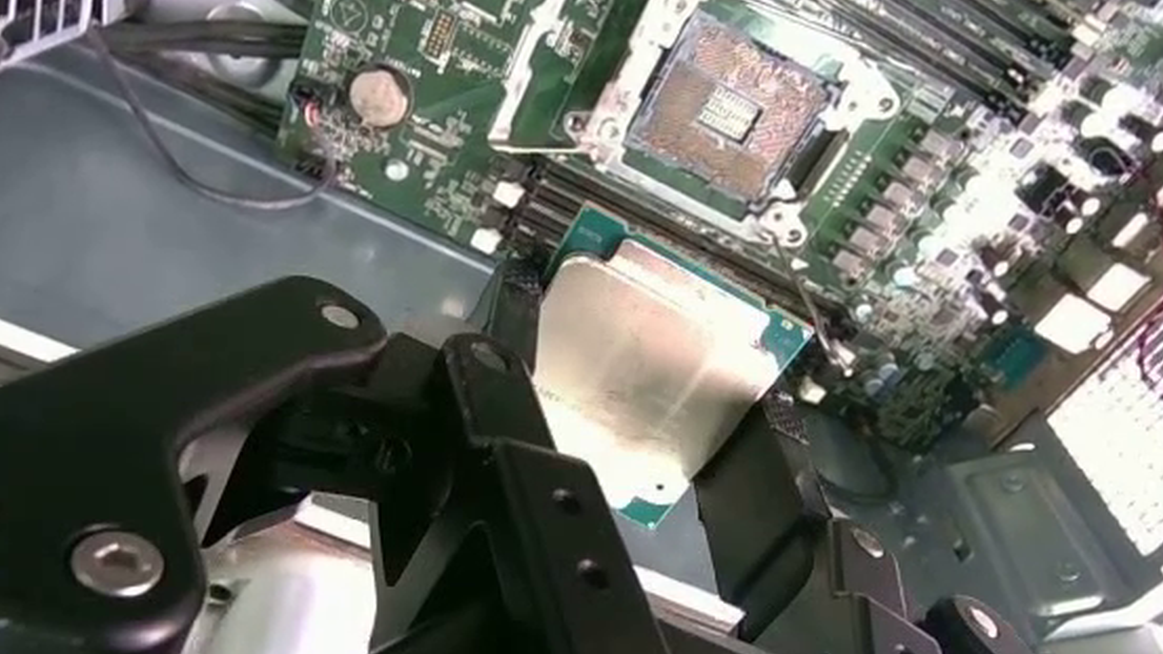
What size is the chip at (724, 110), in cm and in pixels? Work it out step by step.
True size ≈ 5.7 cm
Endpoints: (660, 75), (798, 151)
Size in the image = sqrt((798 - 660)^2 + (151 - 75)^2) = 158 px
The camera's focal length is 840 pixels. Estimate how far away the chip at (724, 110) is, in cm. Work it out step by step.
Depth = focal length * true size / size in the image = 840 * 5.7 / 158 = 30.3 cm
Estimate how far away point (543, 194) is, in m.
0.31
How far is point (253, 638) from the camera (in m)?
0.41
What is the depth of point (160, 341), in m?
0.09
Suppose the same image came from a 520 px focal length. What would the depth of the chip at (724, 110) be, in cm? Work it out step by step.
Depth = focal length * true size / size in the image = 520 * 5.7 / 158 = 18.8 cm
